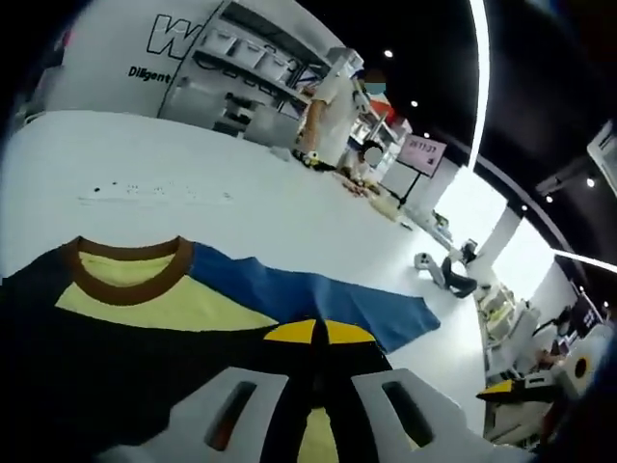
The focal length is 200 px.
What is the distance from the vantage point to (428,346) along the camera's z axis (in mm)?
253

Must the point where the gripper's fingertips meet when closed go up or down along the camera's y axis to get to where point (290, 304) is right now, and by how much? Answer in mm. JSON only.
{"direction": "down", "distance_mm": 25}

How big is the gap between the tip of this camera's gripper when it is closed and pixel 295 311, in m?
0.077

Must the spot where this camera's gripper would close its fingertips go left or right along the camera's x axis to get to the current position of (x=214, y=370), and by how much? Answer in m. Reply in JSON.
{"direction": "left", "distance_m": 0.066}

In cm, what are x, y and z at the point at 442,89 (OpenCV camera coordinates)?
(244.7, -269.7, 261.0)

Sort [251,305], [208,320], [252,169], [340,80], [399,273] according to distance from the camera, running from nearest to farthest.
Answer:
[208,320] < [251,305] < [399,273] < [252,169] < [340,80]

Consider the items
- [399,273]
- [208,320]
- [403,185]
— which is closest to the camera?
[208,320]

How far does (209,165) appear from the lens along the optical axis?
401 millimetres

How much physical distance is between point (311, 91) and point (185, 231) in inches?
110.49

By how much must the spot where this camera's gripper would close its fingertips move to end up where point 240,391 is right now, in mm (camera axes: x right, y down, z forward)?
(-21, 0, -77)

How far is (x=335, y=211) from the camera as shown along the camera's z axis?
0.585 metres

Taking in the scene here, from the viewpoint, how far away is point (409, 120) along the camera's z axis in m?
4.358

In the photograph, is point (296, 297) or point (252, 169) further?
point (252, 169)

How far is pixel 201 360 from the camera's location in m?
0.107

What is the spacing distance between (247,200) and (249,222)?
0.242 ft

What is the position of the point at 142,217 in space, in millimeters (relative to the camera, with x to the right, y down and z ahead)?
(-200, -16, 176)

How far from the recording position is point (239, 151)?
0.617 meters

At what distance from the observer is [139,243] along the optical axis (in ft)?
0.492

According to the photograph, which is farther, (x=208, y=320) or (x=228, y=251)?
(x=228, y=251)

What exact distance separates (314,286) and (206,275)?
0.410ft

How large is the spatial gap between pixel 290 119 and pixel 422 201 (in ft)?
14.004

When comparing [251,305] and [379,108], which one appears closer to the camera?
[251,305]

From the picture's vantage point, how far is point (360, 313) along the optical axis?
0.249 meters

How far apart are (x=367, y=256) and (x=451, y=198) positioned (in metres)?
5.484

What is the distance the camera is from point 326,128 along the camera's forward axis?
3.958 feet

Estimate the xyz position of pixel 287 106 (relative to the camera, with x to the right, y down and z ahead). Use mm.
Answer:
(-364, -1754, 2497)

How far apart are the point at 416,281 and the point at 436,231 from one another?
289.6cm
